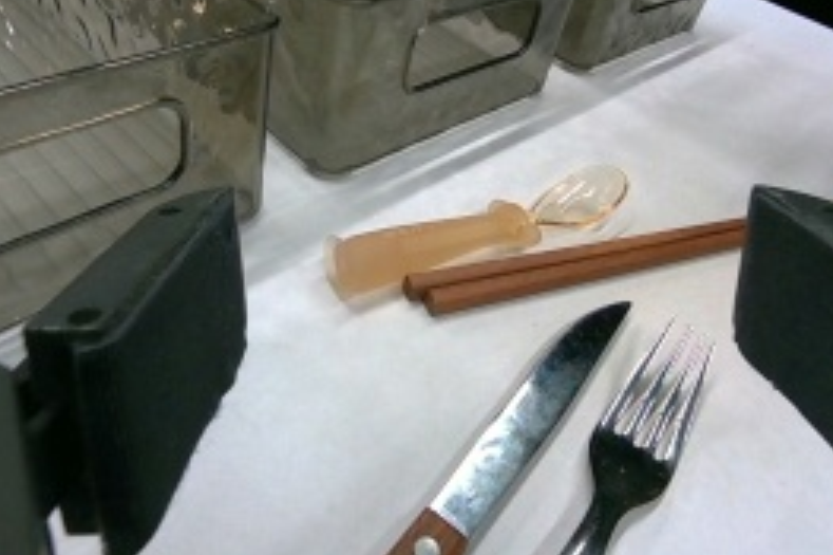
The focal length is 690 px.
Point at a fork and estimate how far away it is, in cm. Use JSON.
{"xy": [641, 436], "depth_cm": 20.3}
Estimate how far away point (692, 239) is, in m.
0.276
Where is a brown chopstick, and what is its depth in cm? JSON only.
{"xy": [457, 287], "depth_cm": 23.1}
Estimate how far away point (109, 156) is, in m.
0.182
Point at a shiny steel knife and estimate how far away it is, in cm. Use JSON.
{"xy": [454, 518], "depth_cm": 17.2}
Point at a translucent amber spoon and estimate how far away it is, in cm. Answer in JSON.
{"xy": [375, 258], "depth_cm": 22.4}
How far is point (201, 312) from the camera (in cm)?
8.5
